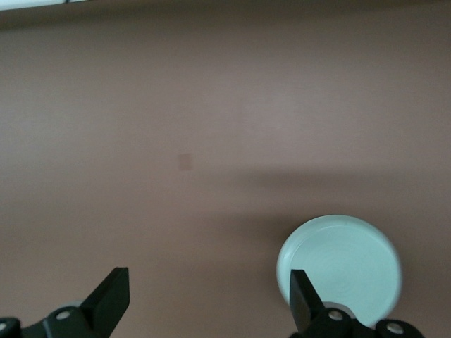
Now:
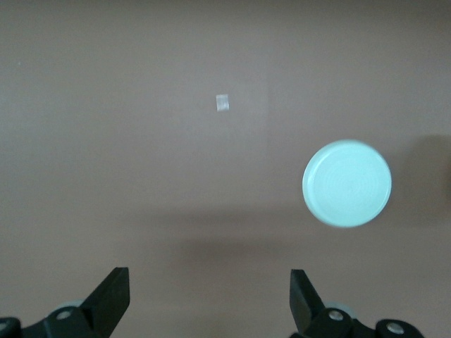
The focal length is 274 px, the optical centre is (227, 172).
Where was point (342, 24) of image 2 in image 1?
[331, 70]
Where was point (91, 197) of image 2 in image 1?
[61, 255]
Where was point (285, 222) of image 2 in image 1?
[257, 308]
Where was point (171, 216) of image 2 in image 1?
[134, 284]
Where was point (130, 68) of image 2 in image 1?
[90, 127]
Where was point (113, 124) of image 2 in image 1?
[77, 185]
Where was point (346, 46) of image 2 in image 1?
[337, 98]
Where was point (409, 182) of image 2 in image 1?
[426, 281]
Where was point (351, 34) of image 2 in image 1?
[345, 81]
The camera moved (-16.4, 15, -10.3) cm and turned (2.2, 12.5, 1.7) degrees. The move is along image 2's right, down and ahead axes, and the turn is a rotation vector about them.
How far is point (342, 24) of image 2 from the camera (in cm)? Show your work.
In image 1: (331, 70)
Lens distortion: small
With the camera's turn undone = (331, 70) rotated by (-2.2, -12.5, -1.7) degrees = (263, 85)
Shift in x = 263 − 342 = -79 px
Pixels from centre = 263 − 227 = 36 px
Depth = (focal length × move right − pixels from centre × move ahead) / shift = (274 × (-16.4) − 36 × (-10.3)) / (-79) = (-4493.6 − (-370.8)) / (-79) = -4122.8 / (-79) = 52.2 cm
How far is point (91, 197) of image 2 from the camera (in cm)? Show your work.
In image 1: (61, 255)
Lens distortion: small
With the camera's turn undone = (61, 255) rotated by (-2.2, -12.5, -1.7) degrees = (-35, 290)
Shift in x = -35 − 91 = -126 px
Pixels from centre = -35 − 227 = -262 px
Depth = (focal length × move right − pixels from centre × move ahead) / shift = (274 × (-16.4) − (-262) × (-10.3)) / (-126) = (-4493.6 − 2698.6) / (-126) = -7192.2 / (-126) = 57.1 cm
